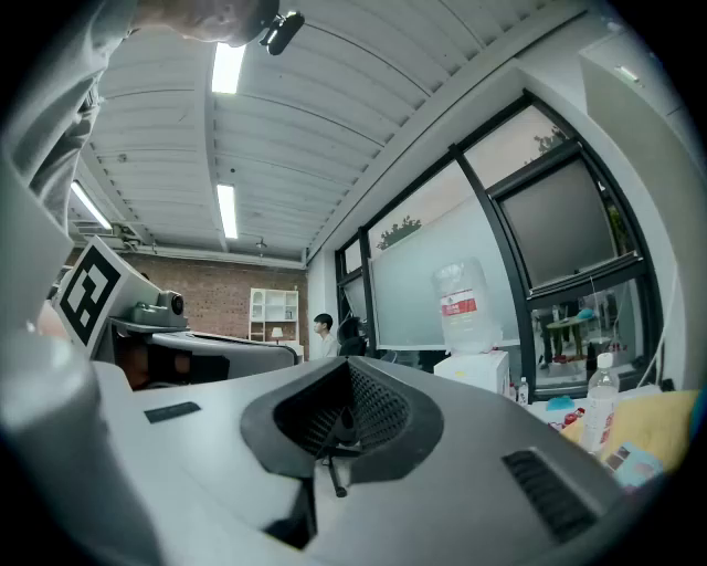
(1) When you look at this photo, can you tell me which of the two, the dispenser or the surface at (295, 307), is positioned farther away from the camera that took it?
Solution: The surface at (295, 307)
(2) What's the camera depth reading for the surface at (199, 326)?
Solution: 2.52 m
(3) Which is closer to the camera if you compare the surface at (379, 264) and the surface at (203, 243)?
Solution: The surface at (379, 264)
